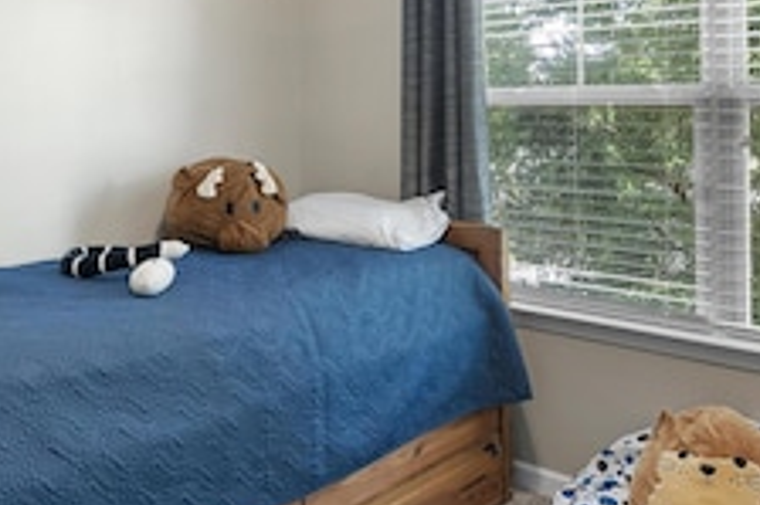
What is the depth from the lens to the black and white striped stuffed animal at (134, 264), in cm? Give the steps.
Opposite edges: (60, 263), (188, 252)
Real size parallel to the image plane ≈ 33.6 cm
Apparent size = √((188 - 60)² + (263 - 252)²) = 128 px
Focal length ≈ 860 px
Distance = focal length × real size / apparent size = 860 × 33.6 / 128 = 225.8 cm
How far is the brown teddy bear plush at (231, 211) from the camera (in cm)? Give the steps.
Opposite edges: (164, 207), (288, 207)
Real size parallel to the image plane ≈ 37.1 cm
Apparent size = 288 - 164 = 124 px
Distance = focal length × real size / apparent size = 860 × 37.1 / 124 = 257.3 cm
